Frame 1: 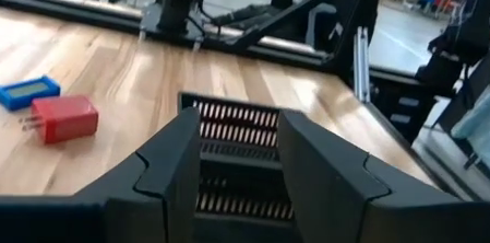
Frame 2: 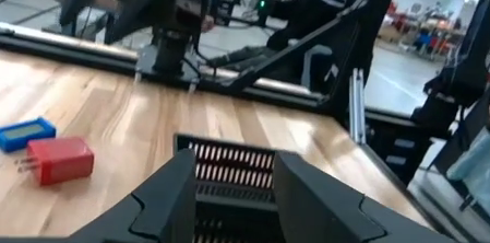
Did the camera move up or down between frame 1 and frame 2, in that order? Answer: up
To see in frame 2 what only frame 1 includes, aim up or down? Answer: down
